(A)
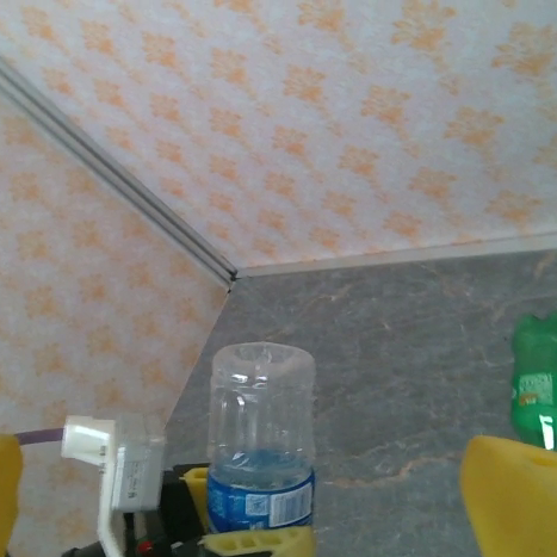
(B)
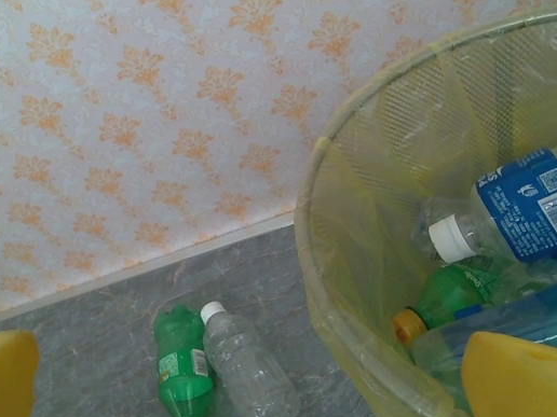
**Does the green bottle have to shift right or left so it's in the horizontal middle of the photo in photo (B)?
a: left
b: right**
b: right

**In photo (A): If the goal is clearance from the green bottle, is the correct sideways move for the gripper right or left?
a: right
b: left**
b: left

